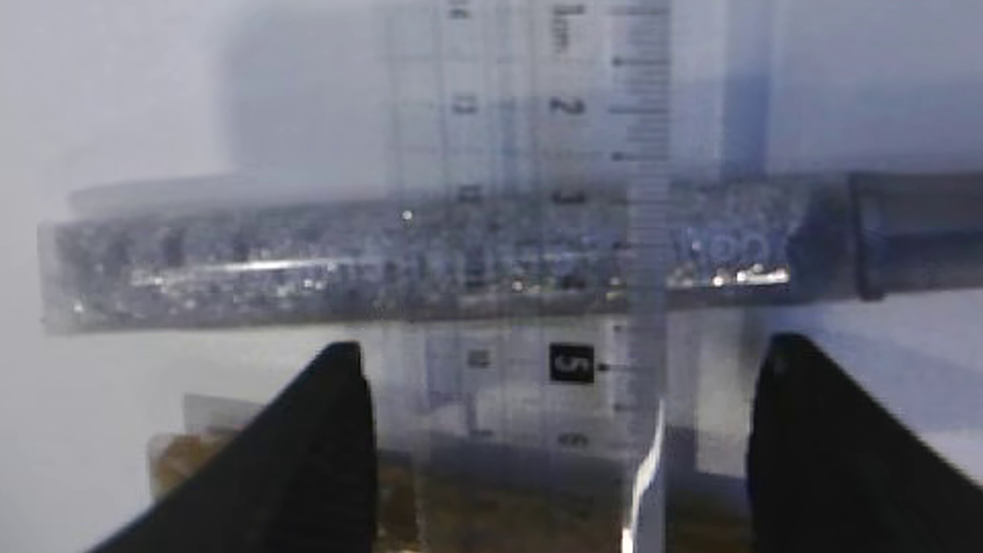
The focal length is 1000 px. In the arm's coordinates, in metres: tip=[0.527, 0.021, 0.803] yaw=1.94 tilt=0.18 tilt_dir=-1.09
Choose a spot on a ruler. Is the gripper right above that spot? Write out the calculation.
Ruler: pixel (545, 113)
Where the gripper would land: (556, 361)
Error right in the image ≈ -0.002 m
Error up in the image ≈ 0.031 m
Image right, in the arm's axes = (cos(yaw), sin(yaw)) = (cos(1.94), sin(1.94)) = (-0.361, 0.933)
Image up, in the arm's axes = (-sin(yaw), cos(yaw)) = (-0.933, -0.361)
Move = error right · image right + error up · image up = -0.002 · (-0.361, 0.933) + 0.031 · (-0.933, -0.361) = (-0.028, -0.013) m
Target = tip + move = (0.527, 0.021) + (-0.028, -0.013) = (0.499, 0.008) m
Length of the move = √((-0.028)² + (-0.013)²) = 0.031 m
Lined up (within 0.02 m)? 0.031 ≥ 0.02, so no
